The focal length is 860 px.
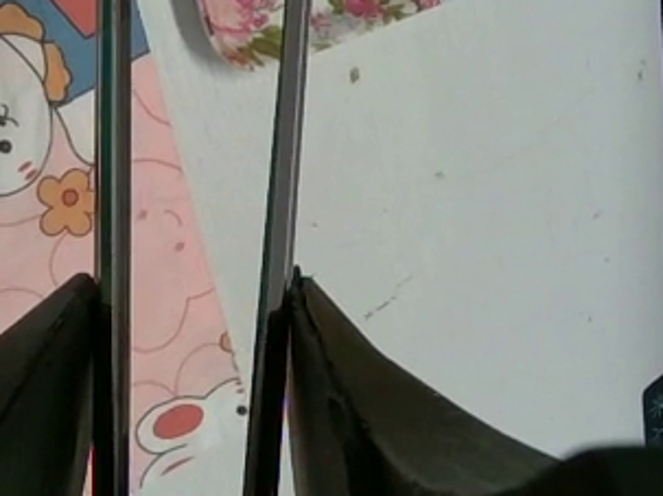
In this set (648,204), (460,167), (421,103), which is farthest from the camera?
(648,204)

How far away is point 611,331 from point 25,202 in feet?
1.245

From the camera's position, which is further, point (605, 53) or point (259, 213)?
point (605, 53)

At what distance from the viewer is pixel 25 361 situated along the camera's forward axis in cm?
9.9

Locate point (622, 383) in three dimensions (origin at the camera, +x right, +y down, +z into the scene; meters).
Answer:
(0.180, 0.084, 0.564)

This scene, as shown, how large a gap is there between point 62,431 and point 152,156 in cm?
21.5

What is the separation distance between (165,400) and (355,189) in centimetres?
12.4

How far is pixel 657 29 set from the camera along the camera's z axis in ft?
1.621

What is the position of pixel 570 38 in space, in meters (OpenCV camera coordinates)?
(0.121, -0.108, 0.450)

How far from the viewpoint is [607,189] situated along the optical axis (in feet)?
1.649

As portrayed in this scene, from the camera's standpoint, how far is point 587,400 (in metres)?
0.544

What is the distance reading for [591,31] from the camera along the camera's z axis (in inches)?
18.08

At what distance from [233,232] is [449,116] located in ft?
0.415

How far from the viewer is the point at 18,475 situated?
0.087 m

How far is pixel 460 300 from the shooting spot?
1.468ft

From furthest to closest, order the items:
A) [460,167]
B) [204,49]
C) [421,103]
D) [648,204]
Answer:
[648,204] → [460,167] → [421,103] → [204,49]

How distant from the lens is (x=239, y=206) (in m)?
0.347

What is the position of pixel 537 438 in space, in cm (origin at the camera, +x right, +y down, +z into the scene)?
(11.8, 11.0, 52.2)

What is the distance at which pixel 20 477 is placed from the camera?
0.288 ft

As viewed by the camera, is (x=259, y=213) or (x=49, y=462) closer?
(x=49, y=462)

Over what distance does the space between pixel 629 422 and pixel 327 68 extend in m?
0.349

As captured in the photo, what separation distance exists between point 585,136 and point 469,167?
89 millimetres

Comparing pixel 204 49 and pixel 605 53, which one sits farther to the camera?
pixel 605 53
